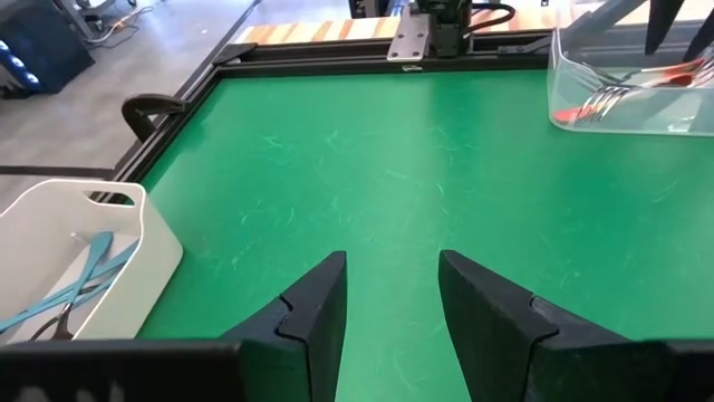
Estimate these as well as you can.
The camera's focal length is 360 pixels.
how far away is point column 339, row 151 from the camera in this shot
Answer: 42cm
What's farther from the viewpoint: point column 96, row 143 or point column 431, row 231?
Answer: point column 96, row 143
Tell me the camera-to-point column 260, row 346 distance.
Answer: 4cm
